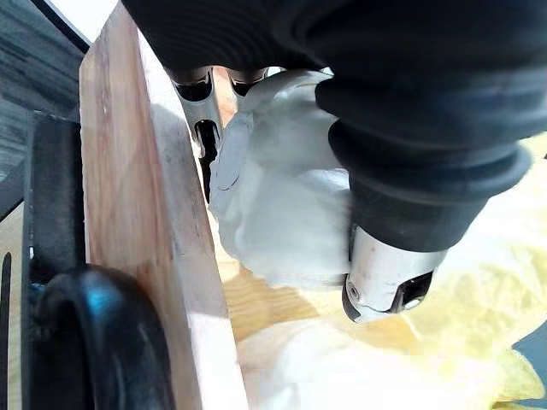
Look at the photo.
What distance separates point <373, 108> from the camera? 5.0 cm
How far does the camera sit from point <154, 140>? 11.1 cm
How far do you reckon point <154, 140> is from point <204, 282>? 6.5 cm
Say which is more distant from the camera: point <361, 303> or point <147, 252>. point <147, 252>
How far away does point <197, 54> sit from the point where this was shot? 8.2 cm
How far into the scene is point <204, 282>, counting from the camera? 9.6 cm
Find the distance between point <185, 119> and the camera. 12.9 cm
